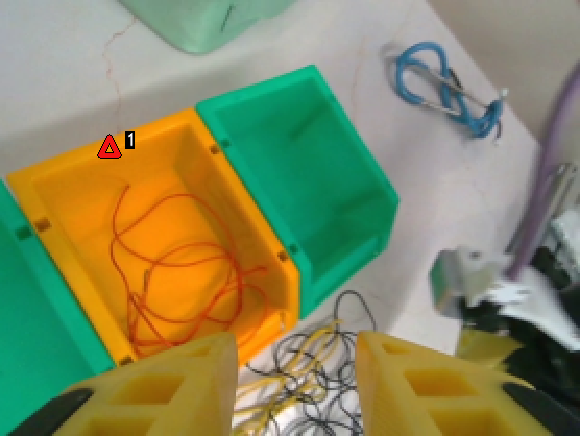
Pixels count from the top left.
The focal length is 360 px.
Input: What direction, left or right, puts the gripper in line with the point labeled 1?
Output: left
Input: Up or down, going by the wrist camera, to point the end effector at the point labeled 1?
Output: up
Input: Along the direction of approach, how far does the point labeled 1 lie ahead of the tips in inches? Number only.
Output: 5.7
